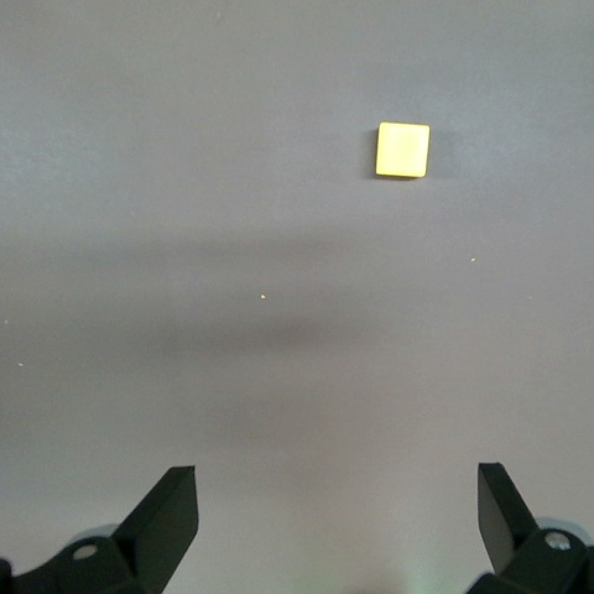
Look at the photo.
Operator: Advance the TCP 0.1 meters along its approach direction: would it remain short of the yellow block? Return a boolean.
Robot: True
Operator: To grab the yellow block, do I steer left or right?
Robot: Right, as far as I can tell.
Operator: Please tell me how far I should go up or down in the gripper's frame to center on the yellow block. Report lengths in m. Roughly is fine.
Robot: 0.18 meters up in the wrist view.
